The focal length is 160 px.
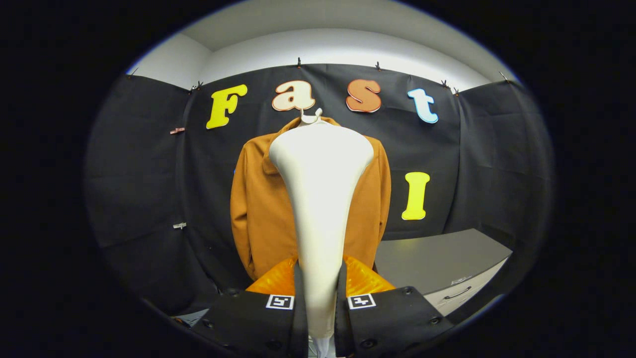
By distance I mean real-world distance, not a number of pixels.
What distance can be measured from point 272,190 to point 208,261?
3.327 ft

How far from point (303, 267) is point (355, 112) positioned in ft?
2.871

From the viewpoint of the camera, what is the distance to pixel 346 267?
109mm

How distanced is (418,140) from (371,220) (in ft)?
2.301

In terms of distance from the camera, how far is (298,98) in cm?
76.3

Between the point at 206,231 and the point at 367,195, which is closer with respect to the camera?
the point at 367,195

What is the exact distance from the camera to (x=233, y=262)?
2.743ft

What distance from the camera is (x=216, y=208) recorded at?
792mm

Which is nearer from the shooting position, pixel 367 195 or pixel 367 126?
pixel 367 195

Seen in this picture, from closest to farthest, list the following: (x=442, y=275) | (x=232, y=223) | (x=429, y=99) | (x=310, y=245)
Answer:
(x=310, y=245) < (x=442, y=275) < (x=232, y=223) < (x=429, y=99)

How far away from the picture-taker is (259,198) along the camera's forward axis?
396mm

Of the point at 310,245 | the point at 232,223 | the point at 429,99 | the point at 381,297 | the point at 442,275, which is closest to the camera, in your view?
the point at 381,297

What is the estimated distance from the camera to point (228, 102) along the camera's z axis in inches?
29.51

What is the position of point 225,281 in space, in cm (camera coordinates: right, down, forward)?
(-73.4, 83.4, 85.6)

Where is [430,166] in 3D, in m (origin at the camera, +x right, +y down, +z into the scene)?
(0.633, -0.127, 0.794)

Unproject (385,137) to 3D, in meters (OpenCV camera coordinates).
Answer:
(0.342, -0.297, 0.793)

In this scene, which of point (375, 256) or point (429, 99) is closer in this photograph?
point (375, 256)

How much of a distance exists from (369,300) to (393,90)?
1.073m

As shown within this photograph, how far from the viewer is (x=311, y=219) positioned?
0.111 meters

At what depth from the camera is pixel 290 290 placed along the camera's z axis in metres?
0.079

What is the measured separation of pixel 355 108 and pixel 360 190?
635 mm

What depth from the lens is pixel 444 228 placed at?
2.784ft

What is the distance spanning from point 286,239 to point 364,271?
339 mm
